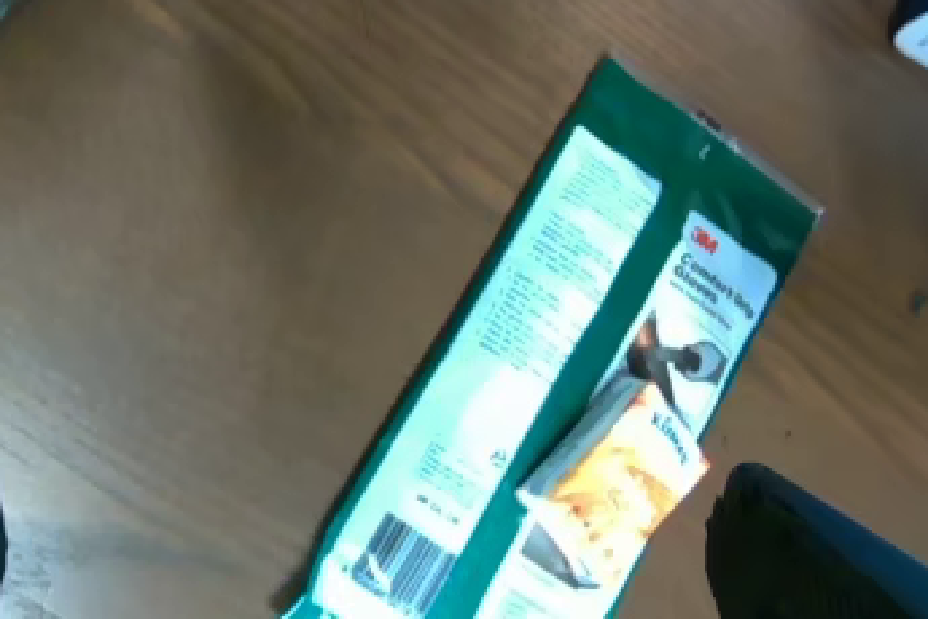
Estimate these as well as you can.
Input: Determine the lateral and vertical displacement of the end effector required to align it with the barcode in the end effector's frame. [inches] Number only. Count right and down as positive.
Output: (+0.7, +8.7)
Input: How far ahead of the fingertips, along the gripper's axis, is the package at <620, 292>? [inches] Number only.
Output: 10.8
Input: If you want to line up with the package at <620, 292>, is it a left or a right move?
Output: right
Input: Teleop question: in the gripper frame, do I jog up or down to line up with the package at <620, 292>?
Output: down
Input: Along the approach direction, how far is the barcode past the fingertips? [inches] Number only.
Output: 7.4
